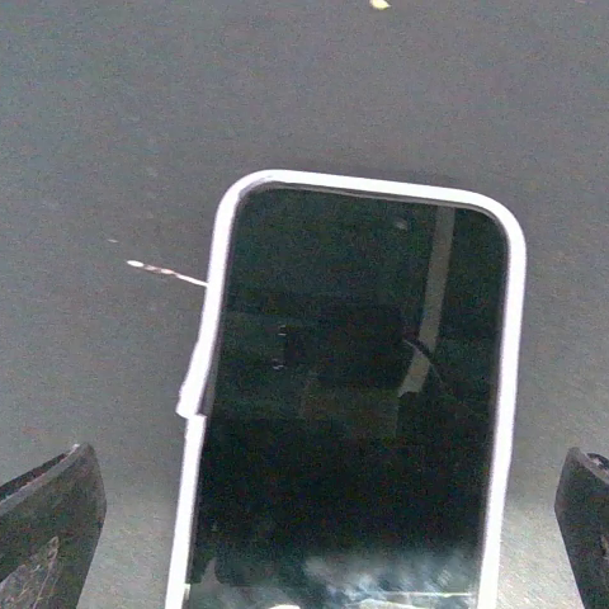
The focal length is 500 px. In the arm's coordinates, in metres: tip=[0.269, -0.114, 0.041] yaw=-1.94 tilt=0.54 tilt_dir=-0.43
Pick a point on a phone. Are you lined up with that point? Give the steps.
Phone: at (347, 399)
Going straight down, the gripper lands at: (326, 452)
Offset right in the image ≈ 0.006 m
Offset up in the image ≈ 0.013 m
Image right, in the arm's axes = (cos(yaw), sin(yaw)) = (cos(-1.94), sin(-1.94)) = (-0.361, -0.933)
Image up, in the arm's axes = (-sin(yaw), cos(yaw)) = (0.933, -0.361)
Move = offset right · image right + offset up · image up = 0.006 · (-0.361, -0.933) + 0.013 · (0.933, -0.361) = (0.010, -0.010) m
Goal = tip + move = (0.269, -0.114) + (0.010, -0.010) = (0.279, -0.124) m
Length of the move = √(0.010² + (-0.010)²) = 0.014 m
Lined up (within 0.02 m)? 0.014 < 0.02, so yes
